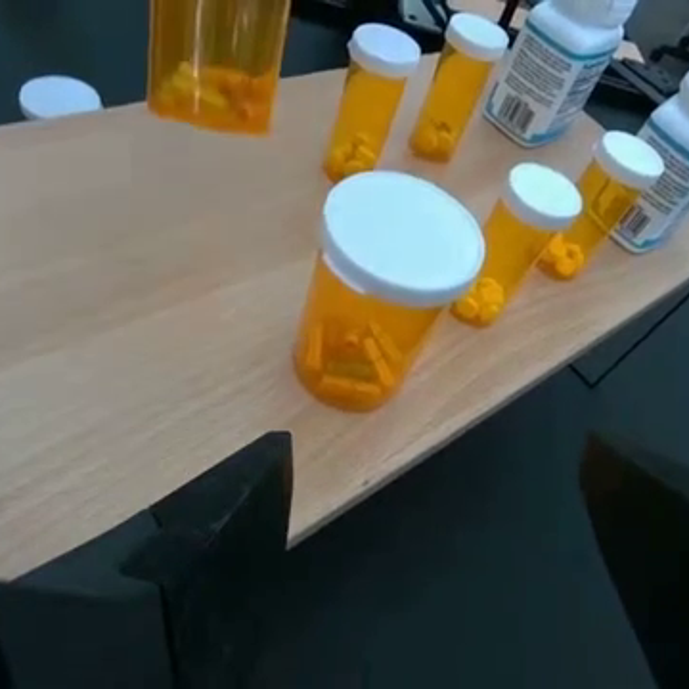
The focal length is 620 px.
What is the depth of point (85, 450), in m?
0.17
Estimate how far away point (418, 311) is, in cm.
15.9
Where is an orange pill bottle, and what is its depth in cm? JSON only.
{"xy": [400, 257], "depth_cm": 15.7}
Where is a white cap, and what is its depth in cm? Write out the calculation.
Location: (540, 198)
Endpoints: (508, 180), (578, 216)
Apparent span = sqrt((578 - 508)**2 + (216 - 180)**2) = 79 px
True span ~ 2.5 cm
Depth = focal length * true span / apparent span = 620 * 2.5 / 79 = 19.6 cm
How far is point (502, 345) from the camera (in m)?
0.24
